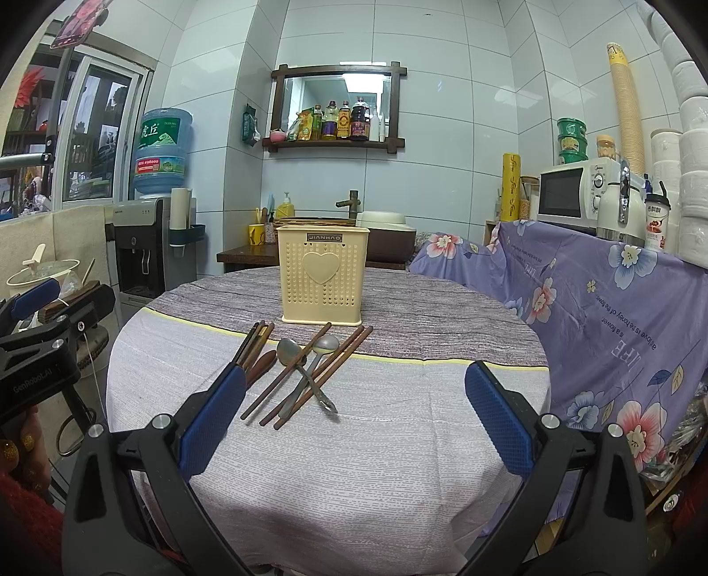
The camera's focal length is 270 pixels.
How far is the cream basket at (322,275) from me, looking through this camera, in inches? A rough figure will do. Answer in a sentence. The camera sees the cream basket at (322,275) at a depth of 16 in.
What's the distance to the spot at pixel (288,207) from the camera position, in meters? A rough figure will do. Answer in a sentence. From the viewpoint of this photo, the spot at pixel (288,207) is 1.39 m away.
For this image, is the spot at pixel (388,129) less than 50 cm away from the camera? no
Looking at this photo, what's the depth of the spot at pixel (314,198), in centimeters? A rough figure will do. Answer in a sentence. From the lens, the spot at pixel (314,198) is about 143 cm away.
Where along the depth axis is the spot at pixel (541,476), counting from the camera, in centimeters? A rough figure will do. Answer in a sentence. Seen from the camera, the spot at pixel (541,476) lies at a depth of 4 cm.
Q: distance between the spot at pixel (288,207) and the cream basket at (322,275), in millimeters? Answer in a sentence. The straight-line distance between the spot at pixel (288,207) and the cream basket at (322,275) is 1100 mm.
